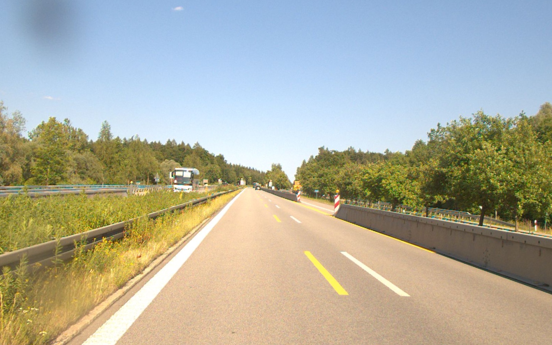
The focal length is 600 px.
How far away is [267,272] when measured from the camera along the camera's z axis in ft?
36.0

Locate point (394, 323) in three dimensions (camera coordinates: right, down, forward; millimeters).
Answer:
(1363, 1664, 6928)

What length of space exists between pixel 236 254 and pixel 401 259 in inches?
148

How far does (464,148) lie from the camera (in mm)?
31395

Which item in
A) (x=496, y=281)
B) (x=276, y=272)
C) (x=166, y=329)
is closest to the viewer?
(x=166, y=329)

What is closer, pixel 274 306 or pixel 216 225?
pixel 274 306

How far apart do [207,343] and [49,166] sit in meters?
64.5

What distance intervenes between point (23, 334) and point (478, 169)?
85.4ft

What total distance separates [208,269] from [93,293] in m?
4.07

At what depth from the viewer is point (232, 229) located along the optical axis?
21.4 meters

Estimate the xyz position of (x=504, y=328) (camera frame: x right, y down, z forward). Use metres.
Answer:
(2.56, 1.67, 6.75)

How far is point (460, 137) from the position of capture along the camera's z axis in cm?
3152

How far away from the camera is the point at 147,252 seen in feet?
37.4

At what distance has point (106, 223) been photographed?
10.6 meters

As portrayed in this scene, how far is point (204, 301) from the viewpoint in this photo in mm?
8095

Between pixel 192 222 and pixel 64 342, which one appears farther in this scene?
pixel 192 222

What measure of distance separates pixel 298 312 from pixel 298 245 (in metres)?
8.76

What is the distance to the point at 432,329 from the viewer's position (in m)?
6.69

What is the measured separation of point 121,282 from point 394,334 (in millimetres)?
3954

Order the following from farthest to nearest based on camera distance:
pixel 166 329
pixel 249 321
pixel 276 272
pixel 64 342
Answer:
pixel 276 272
pixel 249 321
pixel 166 329
pixel 64 342

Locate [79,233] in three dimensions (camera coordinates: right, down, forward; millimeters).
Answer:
(-2923, 861, 8880)

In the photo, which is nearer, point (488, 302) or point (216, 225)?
point (488, 302)

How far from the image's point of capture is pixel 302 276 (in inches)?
415
